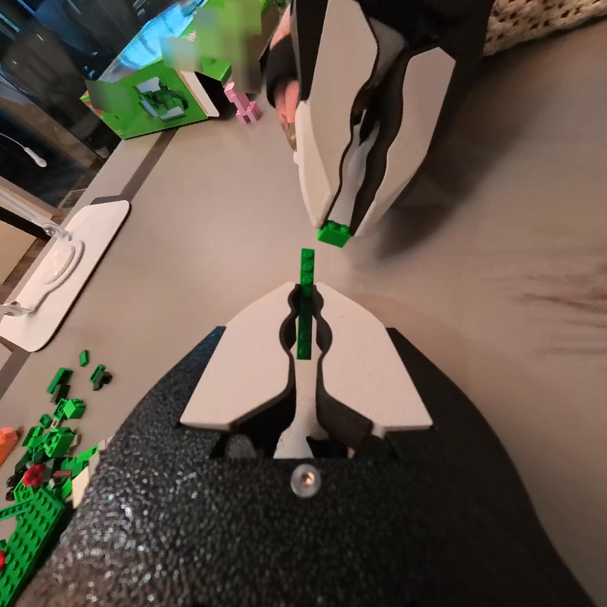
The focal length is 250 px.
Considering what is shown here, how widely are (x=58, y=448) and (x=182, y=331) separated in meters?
0.132

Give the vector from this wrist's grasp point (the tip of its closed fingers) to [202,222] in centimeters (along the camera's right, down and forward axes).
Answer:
(-10.9, -7.8, 12.9)

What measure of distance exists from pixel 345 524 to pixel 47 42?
12.067 feet

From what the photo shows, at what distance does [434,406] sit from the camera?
0.068 meters

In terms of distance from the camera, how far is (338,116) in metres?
0.116

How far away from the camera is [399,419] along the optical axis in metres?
0.065

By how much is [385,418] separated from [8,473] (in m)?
0.358

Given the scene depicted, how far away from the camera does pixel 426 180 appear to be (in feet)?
0.588

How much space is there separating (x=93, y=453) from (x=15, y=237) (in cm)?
385.3

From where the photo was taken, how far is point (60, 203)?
2.948 m

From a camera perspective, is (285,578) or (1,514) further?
(1,514)

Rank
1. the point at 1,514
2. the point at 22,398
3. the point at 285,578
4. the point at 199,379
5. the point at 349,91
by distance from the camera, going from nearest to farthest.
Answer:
1. the point at 285,578
2. the point at 199,379
3. the point at 349,91
4. the point at 1,514
5. the point at 22,398

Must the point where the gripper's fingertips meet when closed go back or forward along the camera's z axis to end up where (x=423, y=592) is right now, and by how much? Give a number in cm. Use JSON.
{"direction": "back", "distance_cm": 10.7}

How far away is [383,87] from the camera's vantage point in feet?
0.418

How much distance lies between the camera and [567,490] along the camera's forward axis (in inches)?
3.81

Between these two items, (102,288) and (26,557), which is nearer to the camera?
(26,557)

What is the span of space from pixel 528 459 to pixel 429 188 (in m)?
0.160

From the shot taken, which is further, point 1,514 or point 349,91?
point 1,514

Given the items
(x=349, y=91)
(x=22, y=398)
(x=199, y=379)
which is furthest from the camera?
(x=22, y=398)

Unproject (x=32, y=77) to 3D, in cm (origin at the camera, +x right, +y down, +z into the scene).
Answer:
(-225.4, -187.8, 212.0)

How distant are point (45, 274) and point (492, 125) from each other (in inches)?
21.10

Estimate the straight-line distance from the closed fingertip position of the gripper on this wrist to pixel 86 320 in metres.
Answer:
0.284

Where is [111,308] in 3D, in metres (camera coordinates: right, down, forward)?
(-0.208, 0.006, 0.276)

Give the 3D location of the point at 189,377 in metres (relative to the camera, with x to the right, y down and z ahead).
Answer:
(-0.033, 0.022, 0.075)

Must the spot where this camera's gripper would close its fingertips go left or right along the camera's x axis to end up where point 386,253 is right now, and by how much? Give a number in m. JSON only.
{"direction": "right", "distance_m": 0.055}

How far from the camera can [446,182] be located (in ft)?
0.564

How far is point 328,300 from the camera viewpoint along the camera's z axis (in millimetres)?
111
